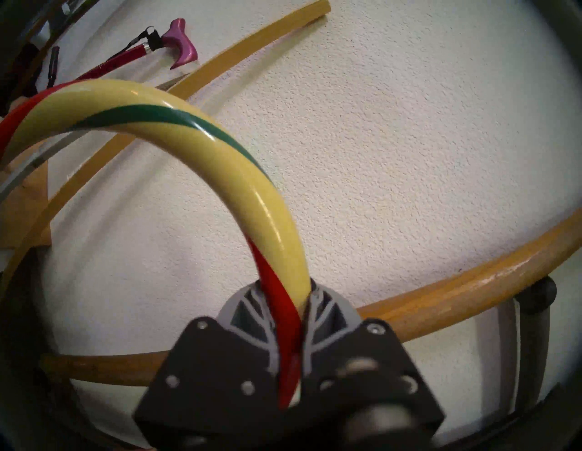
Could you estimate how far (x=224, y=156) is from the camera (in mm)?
85

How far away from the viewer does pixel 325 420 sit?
43 mm

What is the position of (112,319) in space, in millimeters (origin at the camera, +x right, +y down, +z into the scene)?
(-286, 159, 312)

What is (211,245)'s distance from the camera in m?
0.27

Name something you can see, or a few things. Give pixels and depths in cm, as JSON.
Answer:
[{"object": "stick", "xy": [220, 151], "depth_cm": 8.4}]

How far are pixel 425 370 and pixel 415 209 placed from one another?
0.562 feet

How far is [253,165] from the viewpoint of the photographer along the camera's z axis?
9.1 centimetres

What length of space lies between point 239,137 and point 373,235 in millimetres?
195

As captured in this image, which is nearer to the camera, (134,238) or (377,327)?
(377,327)

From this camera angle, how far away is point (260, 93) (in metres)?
0.26

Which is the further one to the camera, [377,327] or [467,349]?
[467,349]

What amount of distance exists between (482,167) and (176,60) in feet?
1.42

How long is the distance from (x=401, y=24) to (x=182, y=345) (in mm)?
368

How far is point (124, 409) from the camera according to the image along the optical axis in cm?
30.7

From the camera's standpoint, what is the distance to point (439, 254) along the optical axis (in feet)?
0.68

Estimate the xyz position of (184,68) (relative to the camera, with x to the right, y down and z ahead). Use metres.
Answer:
(-0.139, -0.205, 0.267)

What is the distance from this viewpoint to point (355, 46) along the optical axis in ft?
0.78

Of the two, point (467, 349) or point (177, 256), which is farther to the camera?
point (177, 256)
